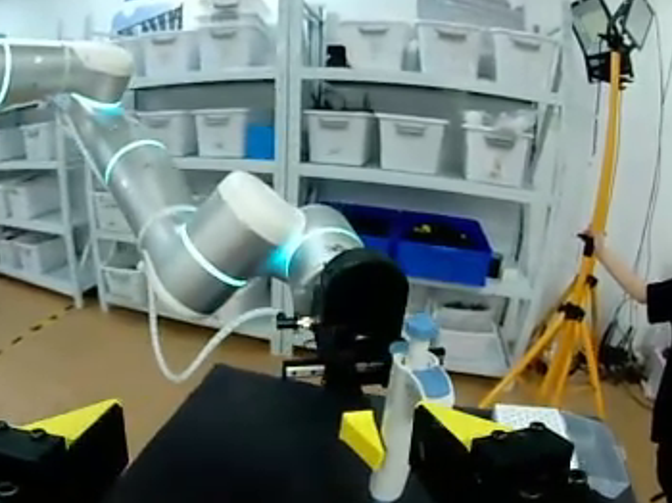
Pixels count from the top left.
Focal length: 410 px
Q: Please report the distance between the lens and pixel x=68, y=56.
A: 0.45m.
Q: Estimate the distance between the camera and pixel x=120, y=308.
A: 2.26m.
Q: Which is closer to where the photo was taken from, pixel x=10, y=292 or pixel x=513, y=158?
A: Pixel x=513, y=158.
